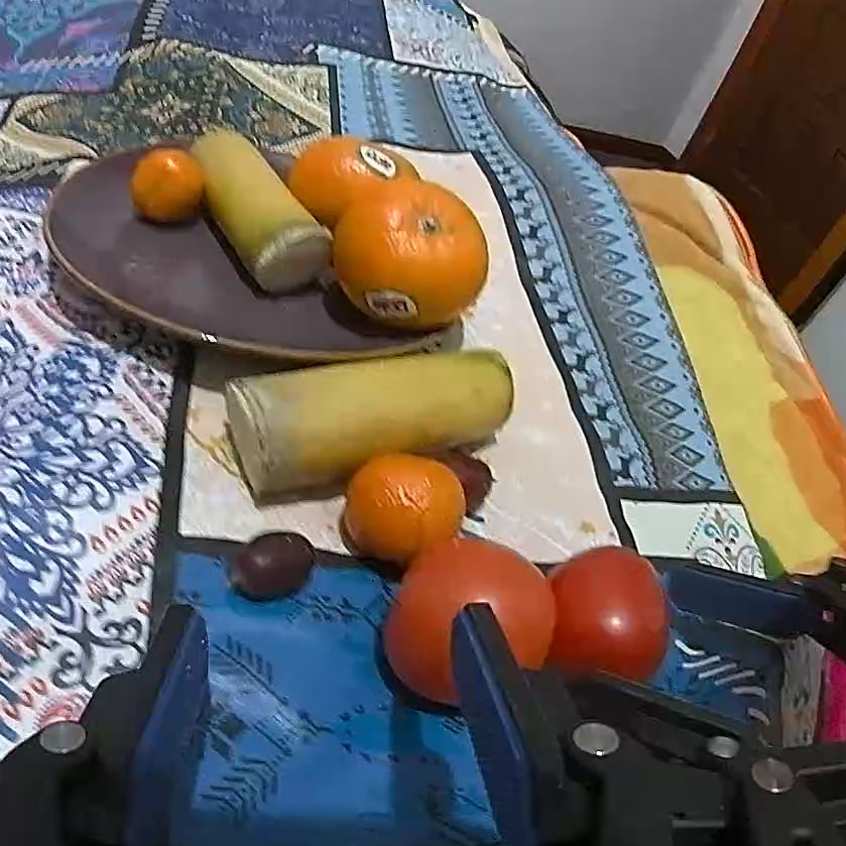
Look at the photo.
**Question:** Determine the bigger item in real life: the small dark fruit @ column 271, row 565 or the large orange @ column 406, row 250.
**Answer:** the large orange

**Question:** Going by the photo, to move the large orange @ column 406, row 250 to where the small dark fruit @ column 271, row 565 is, would you go right or left?
**Answer:** left

**Question:** To land on the dark purple plate @ column 176, row 277, should the small dark fruit @ column 271, row 565 move up or down on screen?
**Answer:** up

**Question:** The small dark fruit @ column 271, row 565 won't move. To reach it, does the large orange @ column 406, row 250 go up or down in the image?
**Answer:** down

**Question:** I need the dark purple plate @ column 176, row 277 at the large orange @ column 406, row 250. Do I move it left or right in the picture?
**Answer:** right

